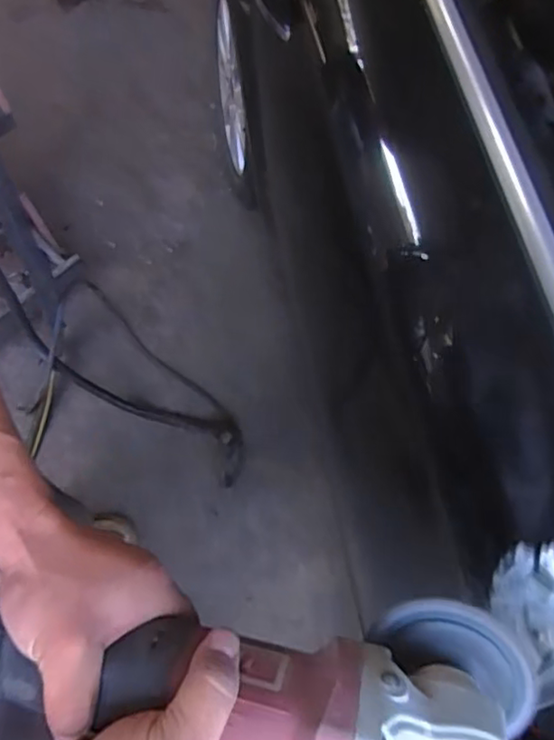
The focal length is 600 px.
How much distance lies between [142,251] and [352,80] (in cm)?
76.7

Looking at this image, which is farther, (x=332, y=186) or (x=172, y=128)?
(x=172, y=128)

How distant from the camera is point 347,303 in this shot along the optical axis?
1506 mm

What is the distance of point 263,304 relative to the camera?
1.606 metres

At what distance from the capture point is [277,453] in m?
1.525

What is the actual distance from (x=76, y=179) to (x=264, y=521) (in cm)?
120.2

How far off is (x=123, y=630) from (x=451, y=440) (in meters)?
1.118

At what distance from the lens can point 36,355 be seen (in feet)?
4.409

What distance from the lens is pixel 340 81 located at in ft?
4.249

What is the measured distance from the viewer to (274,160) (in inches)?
60.07

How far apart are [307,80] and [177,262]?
622 mm

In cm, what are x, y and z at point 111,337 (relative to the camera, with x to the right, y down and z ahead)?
(-44.6, -9.9, 159.4)

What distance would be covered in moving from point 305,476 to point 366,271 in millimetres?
513

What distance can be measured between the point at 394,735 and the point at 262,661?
0.247 feet

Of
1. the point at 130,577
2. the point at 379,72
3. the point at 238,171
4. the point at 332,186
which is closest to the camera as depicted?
the point at 130,577

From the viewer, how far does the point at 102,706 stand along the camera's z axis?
336 millimetres

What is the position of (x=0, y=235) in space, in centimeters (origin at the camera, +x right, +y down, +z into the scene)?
(-74.2, -36.8, 153.2)

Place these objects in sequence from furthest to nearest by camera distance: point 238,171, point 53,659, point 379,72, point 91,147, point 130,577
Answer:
point 91,147 > point 238,171 > point 379,72 > point 130,577 > point 53,659

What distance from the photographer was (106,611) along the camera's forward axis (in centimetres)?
35.0

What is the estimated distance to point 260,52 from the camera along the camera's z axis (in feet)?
4.654

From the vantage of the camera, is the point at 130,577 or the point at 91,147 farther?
the point at 91,147

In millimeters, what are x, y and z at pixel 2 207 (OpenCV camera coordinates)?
(-501, -301, 1033)

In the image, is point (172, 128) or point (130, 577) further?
point (172, 128)
